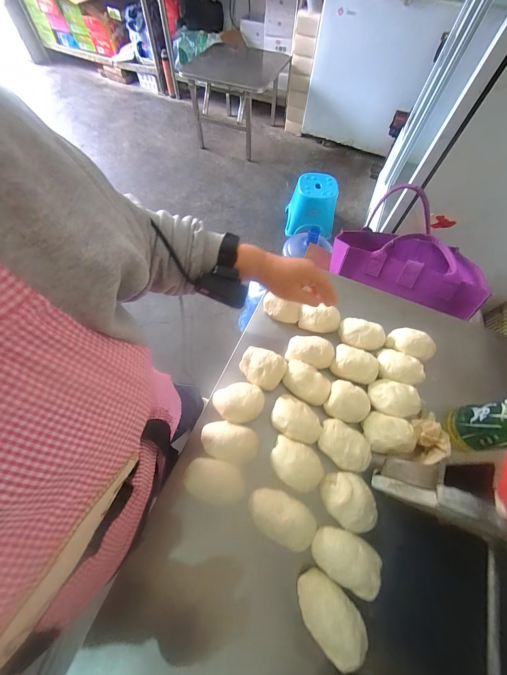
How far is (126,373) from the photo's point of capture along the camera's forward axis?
0.205 metres

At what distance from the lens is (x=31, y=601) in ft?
0.553

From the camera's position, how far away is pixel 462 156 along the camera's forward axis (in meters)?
0.740

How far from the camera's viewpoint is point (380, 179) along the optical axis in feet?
6.445

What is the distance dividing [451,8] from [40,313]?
2572 mm

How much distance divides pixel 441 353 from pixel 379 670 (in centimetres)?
47.0

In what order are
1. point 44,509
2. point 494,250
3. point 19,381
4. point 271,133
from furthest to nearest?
1. point 271,133
2. point 494,250
3. point 44,509
4. point 19,381

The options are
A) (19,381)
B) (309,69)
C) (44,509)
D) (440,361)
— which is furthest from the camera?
(309,69)

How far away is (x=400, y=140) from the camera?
1.790 meters

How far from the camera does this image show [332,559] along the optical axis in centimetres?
35.1

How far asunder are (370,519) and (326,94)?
2622mm

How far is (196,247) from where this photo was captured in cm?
34.1

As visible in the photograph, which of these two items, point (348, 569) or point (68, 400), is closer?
point (68, 400)

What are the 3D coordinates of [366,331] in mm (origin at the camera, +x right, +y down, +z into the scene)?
(205, -13, 477)

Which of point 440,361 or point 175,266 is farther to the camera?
point 440,361

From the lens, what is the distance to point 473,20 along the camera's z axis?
0.867 metres

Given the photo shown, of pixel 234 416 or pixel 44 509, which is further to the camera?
pixel 234 416

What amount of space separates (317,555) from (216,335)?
3.727ft

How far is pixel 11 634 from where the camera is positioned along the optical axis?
0.546ft

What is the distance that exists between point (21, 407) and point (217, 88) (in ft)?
7.421

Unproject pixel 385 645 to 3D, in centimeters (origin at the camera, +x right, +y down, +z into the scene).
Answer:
(18.9, 43.7, 41.0)

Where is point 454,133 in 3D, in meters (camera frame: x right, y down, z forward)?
(0.528, -0.536, 0.657)

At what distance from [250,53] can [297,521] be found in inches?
114.90
